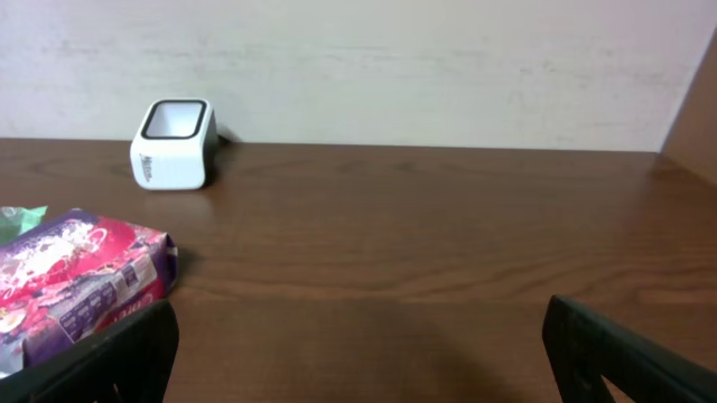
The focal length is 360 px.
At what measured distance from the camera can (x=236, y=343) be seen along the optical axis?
0.28 meters

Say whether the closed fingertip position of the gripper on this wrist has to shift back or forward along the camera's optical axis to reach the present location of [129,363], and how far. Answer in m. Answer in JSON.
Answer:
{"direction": "back", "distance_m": 0.021}

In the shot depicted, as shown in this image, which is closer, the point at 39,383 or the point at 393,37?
the point at 39,383

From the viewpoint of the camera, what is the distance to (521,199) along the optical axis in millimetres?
483

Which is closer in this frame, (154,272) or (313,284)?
(154,272)

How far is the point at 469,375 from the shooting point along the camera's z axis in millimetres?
263

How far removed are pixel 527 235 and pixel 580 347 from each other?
361mm

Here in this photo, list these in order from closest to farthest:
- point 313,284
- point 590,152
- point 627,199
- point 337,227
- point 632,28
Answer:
point 313,284, point 337,227, point 627,199, point 632,28, point 590,152

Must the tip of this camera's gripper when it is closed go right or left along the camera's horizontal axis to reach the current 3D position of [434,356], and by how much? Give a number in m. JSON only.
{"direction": "right", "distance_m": 0.060}

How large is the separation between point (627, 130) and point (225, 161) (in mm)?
682

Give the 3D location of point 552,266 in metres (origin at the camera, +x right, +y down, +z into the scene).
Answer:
(0.201, 0.068, 0.368)

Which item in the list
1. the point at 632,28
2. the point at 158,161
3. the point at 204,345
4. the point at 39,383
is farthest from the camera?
the point at 632,28

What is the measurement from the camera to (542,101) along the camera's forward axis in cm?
59.9

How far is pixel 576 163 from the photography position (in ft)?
1.92

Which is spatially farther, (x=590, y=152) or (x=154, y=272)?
(x=590, y=152)

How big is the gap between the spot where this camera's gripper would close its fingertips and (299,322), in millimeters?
219

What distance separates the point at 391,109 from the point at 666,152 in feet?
1.64

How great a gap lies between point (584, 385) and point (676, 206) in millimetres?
549

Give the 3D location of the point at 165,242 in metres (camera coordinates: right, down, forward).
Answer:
(-0.159, 0.035, 0.302)

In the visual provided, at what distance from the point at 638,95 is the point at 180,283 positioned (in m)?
0.73

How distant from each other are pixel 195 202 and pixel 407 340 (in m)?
0.31

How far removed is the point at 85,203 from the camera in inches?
17.45

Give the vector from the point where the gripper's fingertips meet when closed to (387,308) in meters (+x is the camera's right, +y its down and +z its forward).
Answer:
(0.028, 0.059, 0.219)

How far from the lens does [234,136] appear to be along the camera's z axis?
0.61 meters

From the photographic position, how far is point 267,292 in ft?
1.07

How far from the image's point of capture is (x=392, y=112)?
1.966 ft

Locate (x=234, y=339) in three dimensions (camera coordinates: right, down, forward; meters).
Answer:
(-0.094, 0.109, 0.282)
